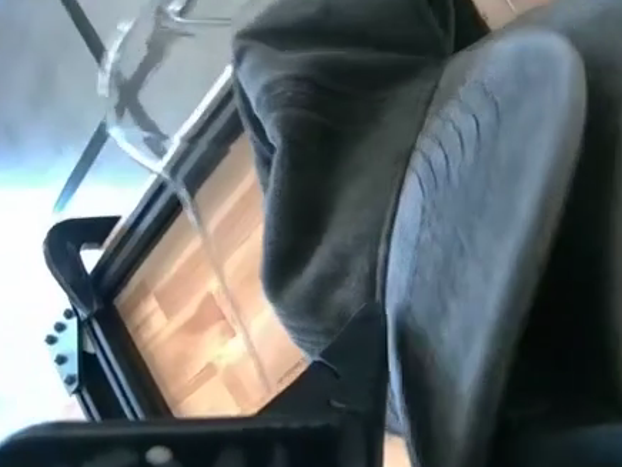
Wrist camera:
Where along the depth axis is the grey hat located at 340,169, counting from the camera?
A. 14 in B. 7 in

B

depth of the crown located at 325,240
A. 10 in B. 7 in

B

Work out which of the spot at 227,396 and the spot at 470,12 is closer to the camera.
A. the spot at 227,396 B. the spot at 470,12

B

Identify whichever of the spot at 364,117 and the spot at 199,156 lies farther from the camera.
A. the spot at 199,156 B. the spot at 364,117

A

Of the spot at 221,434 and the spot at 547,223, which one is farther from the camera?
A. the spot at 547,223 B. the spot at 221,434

A

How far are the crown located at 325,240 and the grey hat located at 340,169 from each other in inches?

1 in.

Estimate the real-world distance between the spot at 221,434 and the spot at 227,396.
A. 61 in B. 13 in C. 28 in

B

